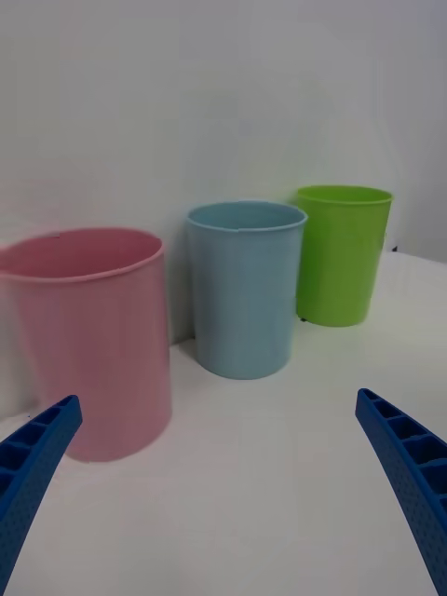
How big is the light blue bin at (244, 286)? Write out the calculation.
True size ≈ 27.1 cm
Edges: (227, 378), (248, 201)
Apparent size = √((248 − 227)² + (378 − 201)²) = 178 px
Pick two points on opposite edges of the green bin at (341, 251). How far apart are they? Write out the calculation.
True size ≈ 26.9 cm
Edges: (340, 185), (340, 327)
Apparent size = 327 − 185 = 142 px
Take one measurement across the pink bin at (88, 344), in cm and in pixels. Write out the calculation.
True size ≈ 26.6 cm
Edges: (79, 229), (92, 461)
Apparent size = √((92 − 79)² + (461 − 229)²) = 232 px
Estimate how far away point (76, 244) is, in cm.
43.7
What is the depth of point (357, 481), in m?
0.38
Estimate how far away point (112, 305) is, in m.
0.33
